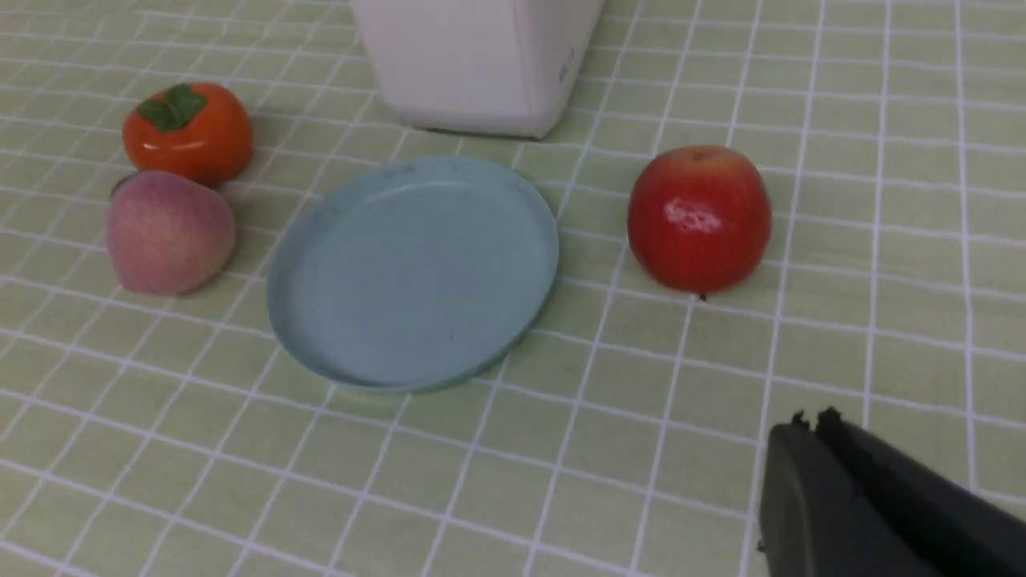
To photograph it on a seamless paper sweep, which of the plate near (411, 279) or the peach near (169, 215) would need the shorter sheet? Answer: the peach
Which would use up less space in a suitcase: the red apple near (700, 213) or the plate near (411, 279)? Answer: the red apple
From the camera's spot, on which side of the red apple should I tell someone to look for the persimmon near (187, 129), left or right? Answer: left
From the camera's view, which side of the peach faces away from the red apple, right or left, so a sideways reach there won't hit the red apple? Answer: left
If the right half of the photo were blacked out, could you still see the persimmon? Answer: yes
